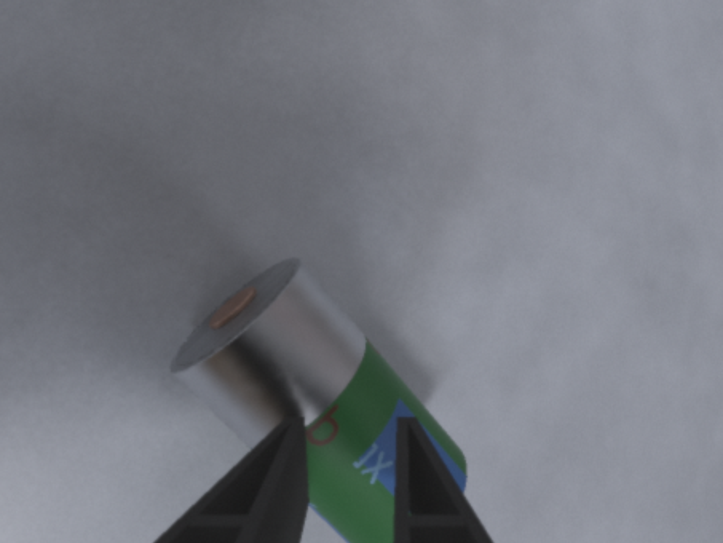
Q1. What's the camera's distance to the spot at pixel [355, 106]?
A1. 0.140 m

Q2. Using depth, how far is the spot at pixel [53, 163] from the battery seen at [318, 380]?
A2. 0.069 m

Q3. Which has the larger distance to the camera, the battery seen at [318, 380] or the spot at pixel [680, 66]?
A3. the spot at pixel [680, 66]

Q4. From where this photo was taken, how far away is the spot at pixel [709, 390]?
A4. 0.209 m

